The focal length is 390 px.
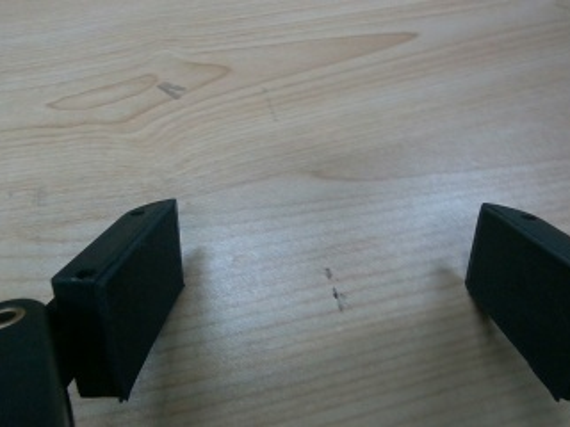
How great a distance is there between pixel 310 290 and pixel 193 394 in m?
0.038

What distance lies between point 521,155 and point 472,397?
0.075 m

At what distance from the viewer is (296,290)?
0.336 ft

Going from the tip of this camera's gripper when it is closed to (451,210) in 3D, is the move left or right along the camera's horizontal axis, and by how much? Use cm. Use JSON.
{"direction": "right", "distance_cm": 3.8}

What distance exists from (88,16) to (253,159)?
3.81 inches

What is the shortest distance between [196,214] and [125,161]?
3.1 centimetres

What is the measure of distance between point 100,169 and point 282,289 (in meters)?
0.068

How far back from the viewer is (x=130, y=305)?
0.068 m

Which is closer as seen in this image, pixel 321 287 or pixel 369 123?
pixel 321 287

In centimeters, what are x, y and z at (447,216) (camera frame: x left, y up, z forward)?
(-4.7, -0.1, 11.1)

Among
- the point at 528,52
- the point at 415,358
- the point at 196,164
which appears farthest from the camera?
the point at 528,52

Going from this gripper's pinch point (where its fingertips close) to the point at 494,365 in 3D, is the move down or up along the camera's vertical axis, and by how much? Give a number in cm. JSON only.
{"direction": "down", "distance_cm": 3.0}

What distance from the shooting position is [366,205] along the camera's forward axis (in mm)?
113

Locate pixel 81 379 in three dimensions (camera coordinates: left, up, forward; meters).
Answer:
(0.034, -0.028, 0.065)

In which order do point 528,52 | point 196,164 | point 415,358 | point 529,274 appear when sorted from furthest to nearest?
1. point 528,52
2. point 196,164
3. point 415,358
4. point 529,274

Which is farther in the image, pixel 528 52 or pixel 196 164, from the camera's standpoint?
pixel 528 52

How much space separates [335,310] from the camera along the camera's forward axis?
0.328 feet

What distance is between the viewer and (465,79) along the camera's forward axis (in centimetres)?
13.5

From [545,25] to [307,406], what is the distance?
0.163 metres

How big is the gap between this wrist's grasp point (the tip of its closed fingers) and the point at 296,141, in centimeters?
3.3

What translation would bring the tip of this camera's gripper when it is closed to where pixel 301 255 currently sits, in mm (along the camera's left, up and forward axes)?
(6, -4, -6)

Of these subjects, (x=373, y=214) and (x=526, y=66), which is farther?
(x=526, y=66)

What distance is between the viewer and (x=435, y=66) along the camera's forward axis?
0.453 feet

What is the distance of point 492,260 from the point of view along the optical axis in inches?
3.25

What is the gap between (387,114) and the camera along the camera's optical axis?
12.9 centimetres

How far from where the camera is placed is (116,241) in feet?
0.233

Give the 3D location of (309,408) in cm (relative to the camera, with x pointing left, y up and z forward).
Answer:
(-0.6, -4.6, 9.0)
